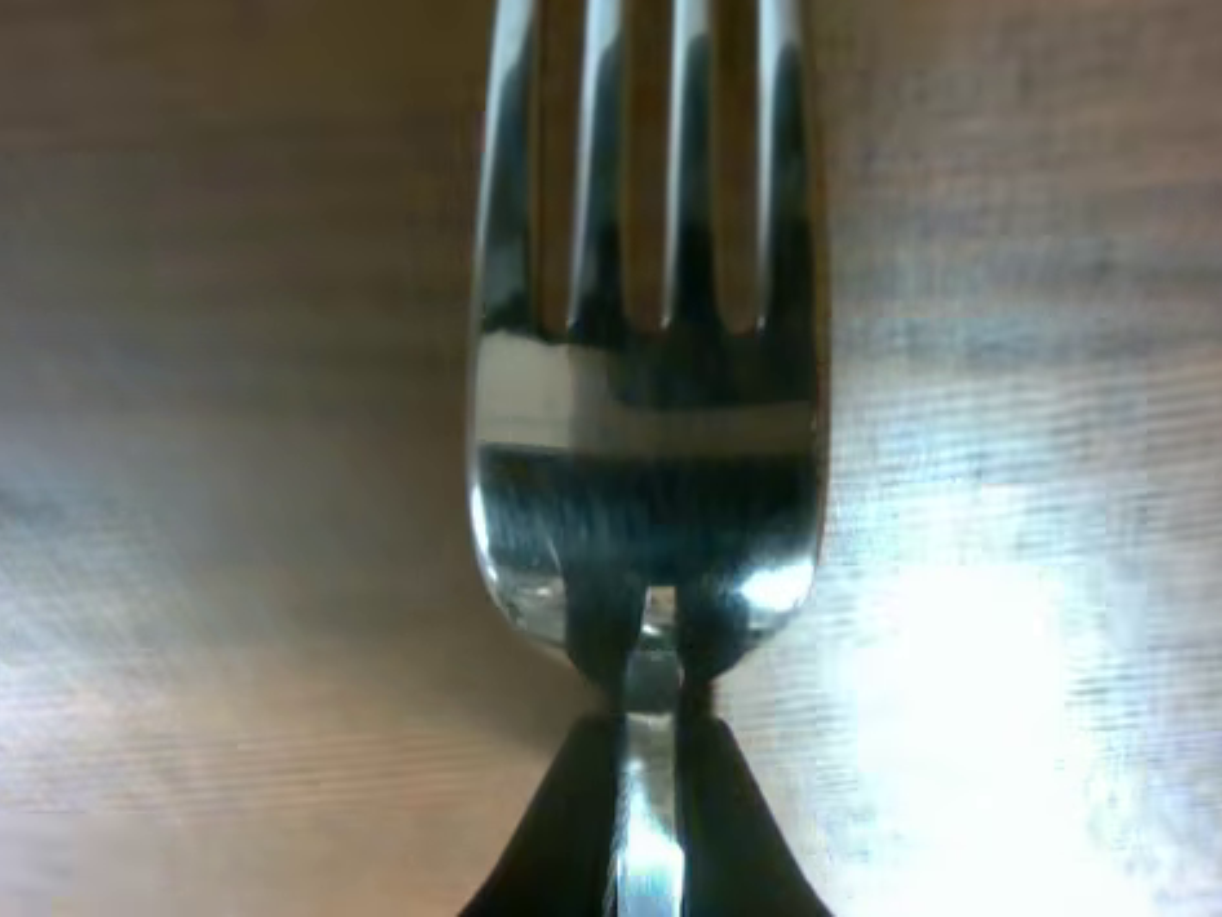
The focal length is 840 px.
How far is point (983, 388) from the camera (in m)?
0.080
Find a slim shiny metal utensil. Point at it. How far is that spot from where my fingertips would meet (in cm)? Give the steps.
Where the fingertips would meet: pixel (641, 756), depth ≈ 9.5 cm
Slim shiny metal utensil: pixel (642, 424), depth ≈ 7.3 cm
Ahead = object depth − fingertip depth = 7.3 − 9.5 = -2.2 cm
Right of the fingertips ≈ 0.0 cm
Down from the fingertips ≈ -3.7 cm
Distance = √(ahead² + right² + down²) = √((-2.2)² + 0.0² + (-3.7)²) = 4.3 cm
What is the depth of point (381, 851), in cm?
11.0
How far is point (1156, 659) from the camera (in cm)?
9.2
